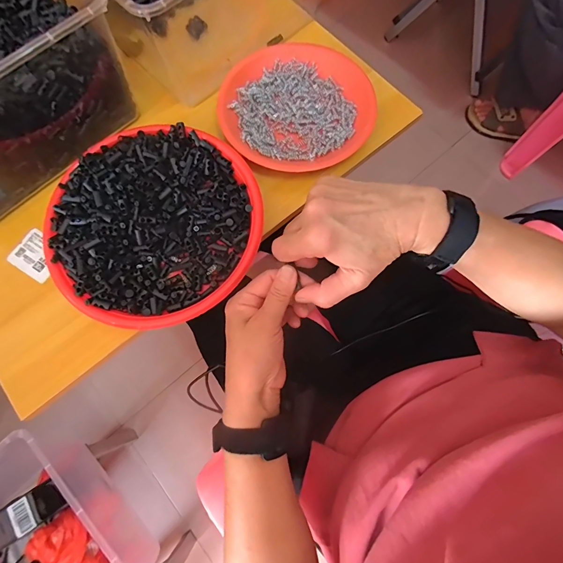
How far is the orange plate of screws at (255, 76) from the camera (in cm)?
43.2
